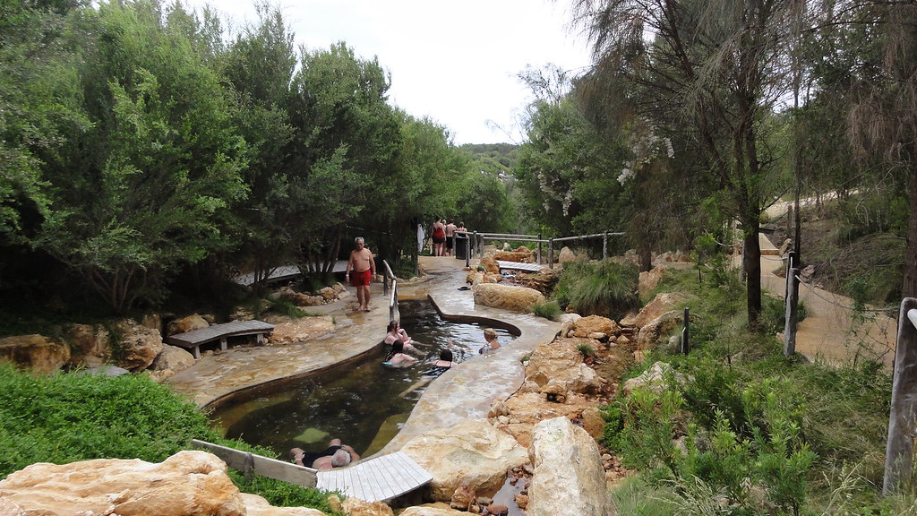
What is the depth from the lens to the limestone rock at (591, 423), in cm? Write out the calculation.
Opposite edges: (587, 407), (599, 439)
Actual size across the line of sight ≈ 33.6 cm
Size in pixels = √((599 − 587)² + (439 − 407)²) = 34 px
Focal length ≈ 500 px
Distance from the camera = focal length × actual size / size in pixels = 500 × 33.6 / 34 = 494.1 cm
